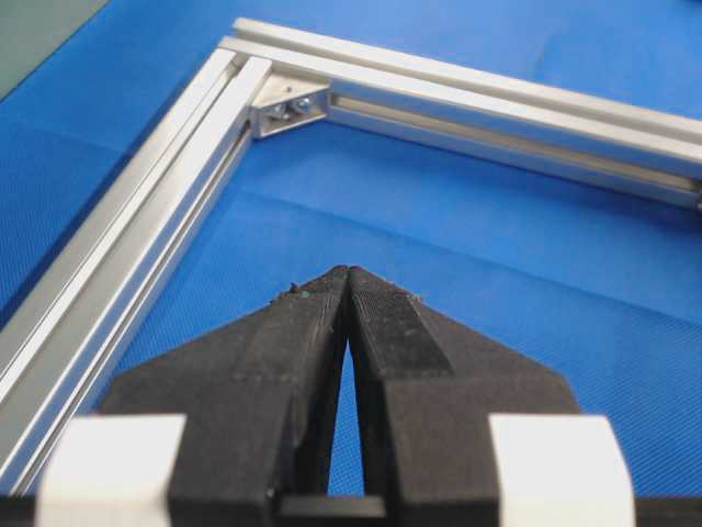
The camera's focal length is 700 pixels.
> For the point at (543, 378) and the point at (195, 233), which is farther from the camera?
The point at (195, 233)
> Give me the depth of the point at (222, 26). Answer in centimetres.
39.7 cm
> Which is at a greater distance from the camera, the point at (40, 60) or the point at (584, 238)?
The point at (40, 60)
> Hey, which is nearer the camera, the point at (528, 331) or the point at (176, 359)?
The point at (176, 359)
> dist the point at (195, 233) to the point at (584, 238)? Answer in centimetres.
16.9 cm
